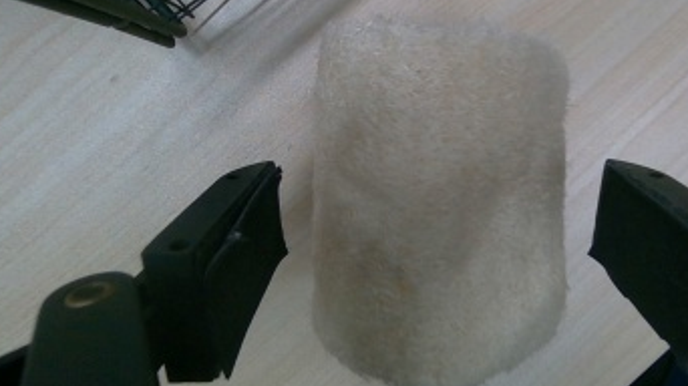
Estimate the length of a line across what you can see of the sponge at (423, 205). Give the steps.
True span: about 5.5 cm
Endpoints: (314, 205), (562, 205)
Span in the image = 562 - 314 = 248 px
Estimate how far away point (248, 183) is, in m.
0.087
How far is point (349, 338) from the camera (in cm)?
9.5
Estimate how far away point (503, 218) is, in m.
0.090
